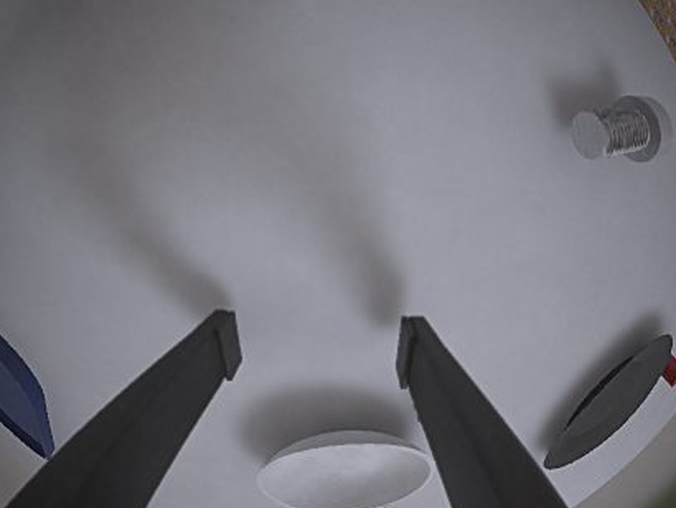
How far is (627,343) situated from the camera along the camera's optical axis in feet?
0.471

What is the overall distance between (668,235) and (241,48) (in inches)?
10.75

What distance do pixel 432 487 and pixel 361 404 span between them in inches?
6.02

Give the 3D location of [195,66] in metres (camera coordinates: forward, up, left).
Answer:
(0.077, 0.064, 0.048)

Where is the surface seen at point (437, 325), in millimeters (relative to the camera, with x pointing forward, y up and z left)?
(119, -31, -43)

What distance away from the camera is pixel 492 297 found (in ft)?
0.378

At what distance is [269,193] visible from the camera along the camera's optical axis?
0.095m

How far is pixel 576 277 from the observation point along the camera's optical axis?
4.54 inches

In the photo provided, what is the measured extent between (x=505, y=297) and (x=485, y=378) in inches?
2.04

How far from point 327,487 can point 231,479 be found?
7.5 cm

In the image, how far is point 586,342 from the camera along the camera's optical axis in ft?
0.440

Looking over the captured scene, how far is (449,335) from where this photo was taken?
0.121m

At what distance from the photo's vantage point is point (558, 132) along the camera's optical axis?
0.090 meters

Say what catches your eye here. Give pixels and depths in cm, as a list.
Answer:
- plate (619, 413): 17.7 cm
- bowl (345, 472): 15.5 cm
- bolt (624, 131): 6.6 cm

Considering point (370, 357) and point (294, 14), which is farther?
point (370, 357)

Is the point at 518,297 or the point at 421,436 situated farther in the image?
the point at 421,436

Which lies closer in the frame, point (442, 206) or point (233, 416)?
point (442, 206)

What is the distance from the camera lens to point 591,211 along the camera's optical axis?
0.336 feet
